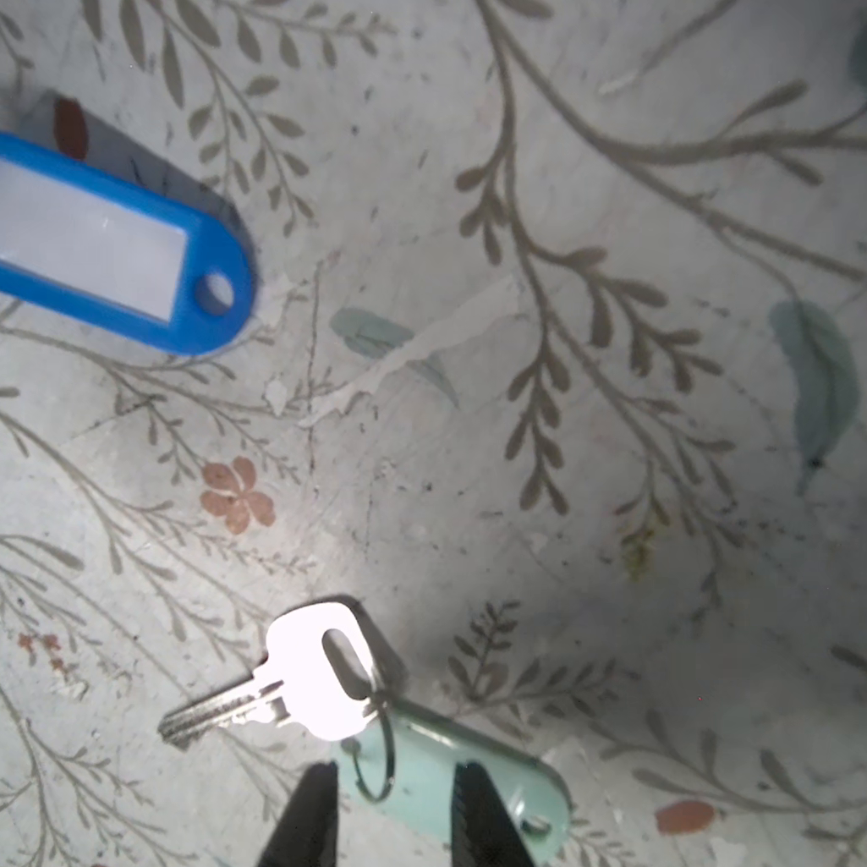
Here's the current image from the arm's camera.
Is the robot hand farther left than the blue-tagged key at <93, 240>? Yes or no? no
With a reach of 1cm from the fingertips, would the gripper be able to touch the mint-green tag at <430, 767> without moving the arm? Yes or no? no
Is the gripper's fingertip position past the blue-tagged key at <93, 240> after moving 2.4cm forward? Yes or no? no
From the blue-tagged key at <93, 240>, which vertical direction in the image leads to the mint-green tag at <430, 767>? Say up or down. down
